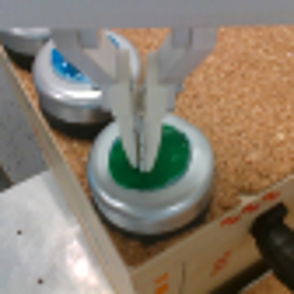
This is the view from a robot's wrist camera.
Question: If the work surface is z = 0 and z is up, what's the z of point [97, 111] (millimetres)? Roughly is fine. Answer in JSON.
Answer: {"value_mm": 29}

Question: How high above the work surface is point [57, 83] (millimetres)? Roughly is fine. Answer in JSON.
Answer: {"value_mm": 40}

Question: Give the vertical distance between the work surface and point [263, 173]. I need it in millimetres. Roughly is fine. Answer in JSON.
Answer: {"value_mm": 0}

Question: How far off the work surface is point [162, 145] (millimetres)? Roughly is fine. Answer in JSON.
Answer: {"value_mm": 41}

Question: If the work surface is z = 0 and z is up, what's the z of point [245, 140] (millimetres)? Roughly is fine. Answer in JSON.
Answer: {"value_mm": 0}

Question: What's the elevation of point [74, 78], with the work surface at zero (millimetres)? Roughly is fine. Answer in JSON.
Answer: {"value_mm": 41}

